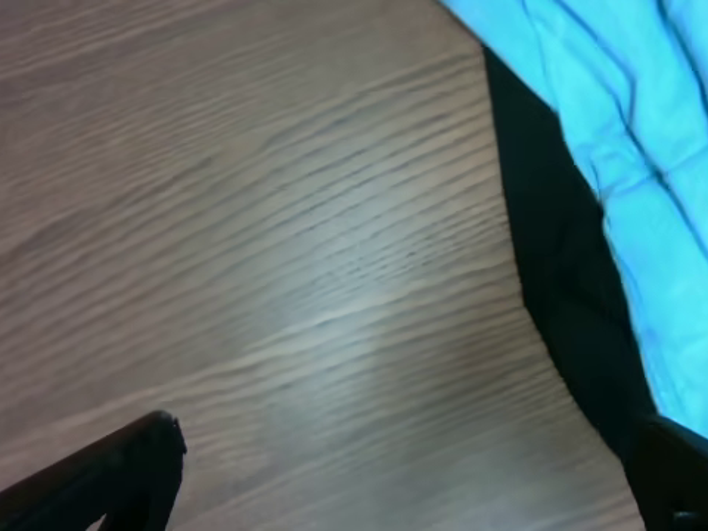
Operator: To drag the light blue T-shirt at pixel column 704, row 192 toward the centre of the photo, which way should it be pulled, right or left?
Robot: Left
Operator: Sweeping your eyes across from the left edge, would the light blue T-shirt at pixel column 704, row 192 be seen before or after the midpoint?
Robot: After
